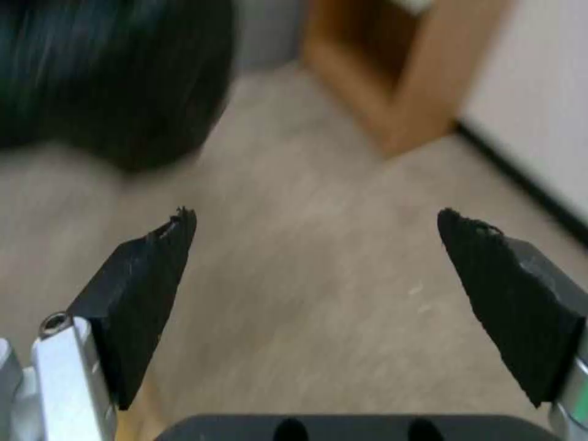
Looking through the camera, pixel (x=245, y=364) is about 43.6 cm away.
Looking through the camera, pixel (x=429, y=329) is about 52.3 cm away.
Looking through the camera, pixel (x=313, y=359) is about 45.8 cm away.
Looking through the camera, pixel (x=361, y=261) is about 58.2 cm away.
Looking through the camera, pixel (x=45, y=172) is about 54.6 cm away.
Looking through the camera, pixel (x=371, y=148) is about 79.9 cm away.
